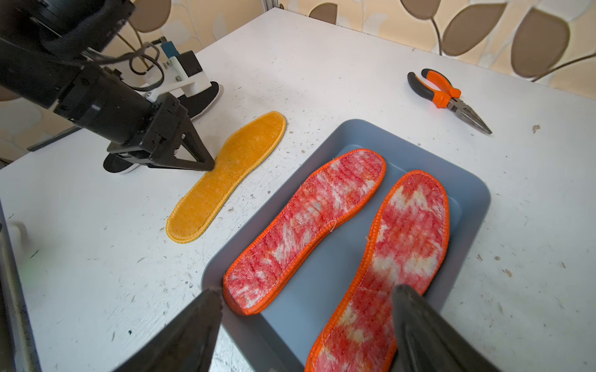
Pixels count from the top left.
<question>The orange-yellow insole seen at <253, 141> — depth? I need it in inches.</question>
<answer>13.4</answer>
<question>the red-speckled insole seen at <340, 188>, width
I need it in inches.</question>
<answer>2.2</answer>
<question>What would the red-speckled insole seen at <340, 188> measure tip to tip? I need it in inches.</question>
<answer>9.5</answer>
